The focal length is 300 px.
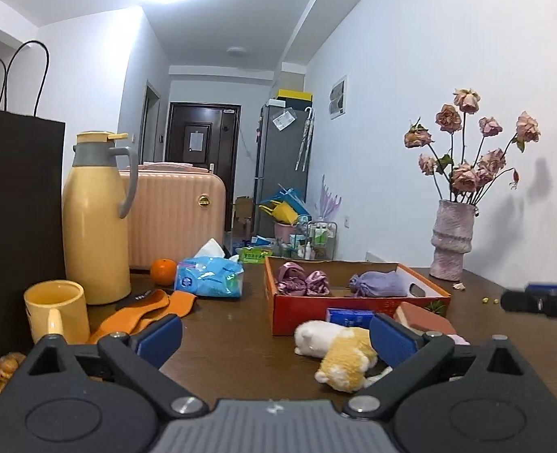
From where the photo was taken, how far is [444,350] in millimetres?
78

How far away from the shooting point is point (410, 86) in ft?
4.536

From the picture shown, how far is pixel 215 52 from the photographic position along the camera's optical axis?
3723mm

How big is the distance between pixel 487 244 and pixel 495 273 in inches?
4.33

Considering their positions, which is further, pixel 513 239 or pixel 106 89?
pixel 106 89

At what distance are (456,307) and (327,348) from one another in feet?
1.399

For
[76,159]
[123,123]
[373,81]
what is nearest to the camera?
[76,159]

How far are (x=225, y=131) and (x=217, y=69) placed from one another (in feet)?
3.440

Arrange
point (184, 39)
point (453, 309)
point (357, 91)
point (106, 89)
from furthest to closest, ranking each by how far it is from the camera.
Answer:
point (184, 39)
point (106, 89)
point (357, 91)
point (453, 309)

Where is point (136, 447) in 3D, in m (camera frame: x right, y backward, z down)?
(-0.026, -0.039, 0.039)

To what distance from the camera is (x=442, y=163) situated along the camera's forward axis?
2.365ft

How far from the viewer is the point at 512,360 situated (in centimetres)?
6.5

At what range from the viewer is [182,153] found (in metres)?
4.671

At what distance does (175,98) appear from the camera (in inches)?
176.56

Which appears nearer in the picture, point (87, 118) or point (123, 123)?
point (87, 118)

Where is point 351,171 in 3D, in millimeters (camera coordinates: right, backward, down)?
(536, -2172, -405)

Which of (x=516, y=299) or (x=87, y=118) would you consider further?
(x=87, y=118)

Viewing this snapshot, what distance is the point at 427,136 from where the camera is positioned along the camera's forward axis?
2.091ft

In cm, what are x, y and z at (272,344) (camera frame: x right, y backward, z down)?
(-0.9, -42.8, 17.5)

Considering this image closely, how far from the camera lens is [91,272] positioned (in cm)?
45.8

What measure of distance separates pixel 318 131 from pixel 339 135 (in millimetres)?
647

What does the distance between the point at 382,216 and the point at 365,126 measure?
675 mm

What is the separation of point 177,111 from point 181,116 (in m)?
0.118
